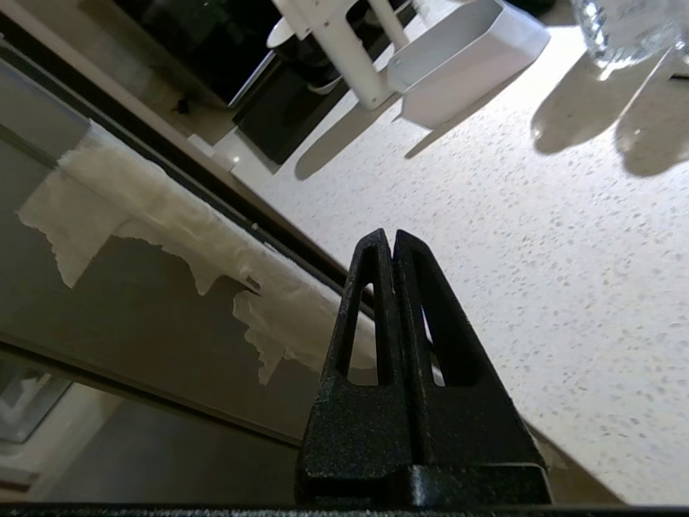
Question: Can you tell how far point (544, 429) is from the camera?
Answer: It's roughly 29.8 centimeters from the lens.

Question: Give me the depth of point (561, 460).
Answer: About 28.4 centimeters from the camera.

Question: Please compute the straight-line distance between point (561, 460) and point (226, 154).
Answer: Estimated: 74.4 centimeters.

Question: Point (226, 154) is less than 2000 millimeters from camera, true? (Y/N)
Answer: Y

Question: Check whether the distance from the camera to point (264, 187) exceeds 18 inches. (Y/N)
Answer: Y

